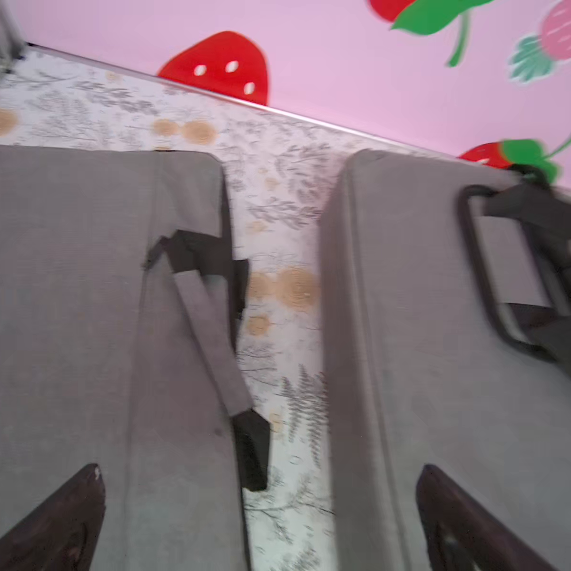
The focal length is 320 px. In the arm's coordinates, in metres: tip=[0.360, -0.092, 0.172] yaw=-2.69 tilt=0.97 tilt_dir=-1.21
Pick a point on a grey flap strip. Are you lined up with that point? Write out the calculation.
Grey flap strip: pixel (209, 341)
Going straight down, the gripper lands at: (243, 469)
Offset right in the image ≈ -0.029 m
Offset up in the image ≈ 0.076 m
Image right, in the arm's axes = (cos(yaw), sin(yaw)) = (cos(-2.69), sin(-2.69)) = (-0.900, -0.436)
Image up, in the arm's axes = (-sin(yaw), cos(yaw)) = (0.436, -0.900)
Move = offset right * image right + offset up * image up = -0.029 * (-0.900, -0.436) + 0.076 * (0.436, -0.900) = (0.059, -0.056) m
Target = tip + move = (0.360, -0.092) + (0.059, -0.056) = (0.419, -0.148) m
Length of the move = sqrt(0.059^2 + (-0.056)^2) = 0.081 m
Lined up (within 0.02 m)? 0.081 >= 0.02, so no
